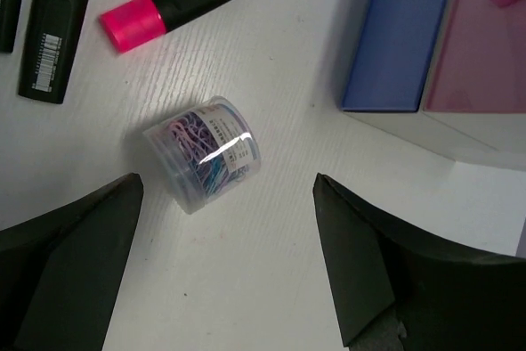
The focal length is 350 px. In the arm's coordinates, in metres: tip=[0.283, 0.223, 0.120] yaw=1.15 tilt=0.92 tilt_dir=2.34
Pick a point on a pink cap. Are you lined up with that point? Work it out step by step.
Pink cap: pixel (135, 22)
Where the gripper would land if lowered straight down: (190, 168)
Offset right in the image: about -0.023 m
Offset up in the image: about 0.087 m
Image right, in the arm's axes = (cos(yaw), sin(yaw)) = (cos(1.15), sin(1.15)) = (0.408, 0.913)
Image up, in the arm's axes = (-sin(yaw), cos(yaw)) = (-0.913, 0.408)
Move = offset right * image right + offset up * image up = -0.023 * (0.408, 0.913) + 0.087 * (-0.913, 0.408) = (-0.089, 0.014) m
Target = tip + move = (0.283, 0.223) + (-0.089, 0.014) = (0.194, 0.237) m
Length of the move = sqrt((-0.089)^2 + 0.014^2) = 0.090 m
Lined up (within 0.02 m)? 0.090 >= 0.02, so no
